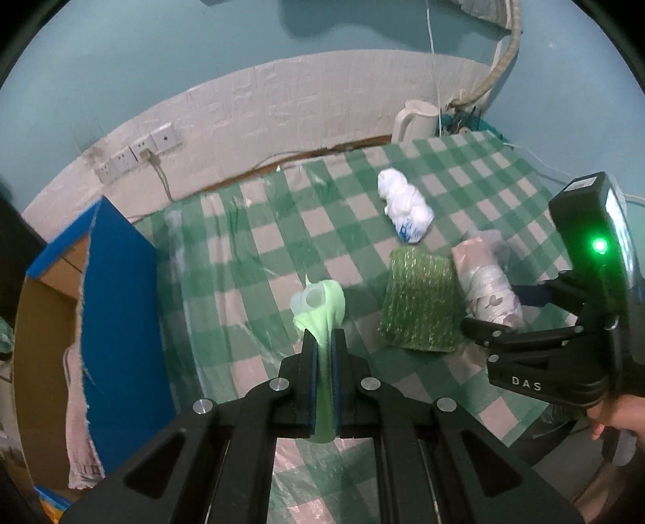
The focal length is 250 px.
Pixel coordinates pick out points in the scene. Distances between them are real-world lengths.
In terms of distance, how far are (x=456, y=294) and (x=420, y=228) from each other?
0.078 m

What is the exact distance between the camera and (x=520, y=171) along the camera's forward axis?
0.306 m

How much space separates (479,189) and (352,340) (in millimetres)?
295

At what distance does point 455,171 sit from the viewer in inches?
12.54

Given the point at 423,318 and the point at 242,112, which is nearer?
the point at 423,318

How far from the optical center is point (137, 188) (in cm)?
67.4

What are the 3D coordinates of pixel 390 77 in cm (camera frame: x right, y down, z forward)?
(24.6, -68.3, 64.9)

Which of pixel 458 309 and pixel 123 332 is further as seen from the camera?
pixel 458 309

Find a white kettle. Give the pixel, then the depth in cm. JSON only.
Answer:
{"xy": [415, 120], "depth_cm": 64.4}

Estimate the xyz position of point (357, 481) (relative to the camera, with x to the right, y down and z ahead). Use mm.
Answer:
(30, 170, 146)

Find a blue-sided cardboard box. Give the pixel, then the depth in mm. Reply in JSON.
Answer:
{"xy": [117, 282], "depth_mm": 169}

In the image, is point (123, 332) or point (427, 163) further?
point (427, 163)

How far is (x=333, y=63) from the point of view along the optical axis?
1.856 ft

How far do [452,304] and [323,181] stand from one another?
0.211m

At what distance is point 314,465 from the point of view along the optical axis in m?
0.155

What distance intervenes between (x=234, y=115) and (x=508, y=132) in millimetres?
1127

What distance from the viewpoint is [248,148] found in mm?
753

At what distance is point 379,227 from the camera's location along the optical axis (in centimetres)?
27.8

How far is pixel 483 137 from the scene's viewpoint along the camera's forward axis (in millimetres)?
343
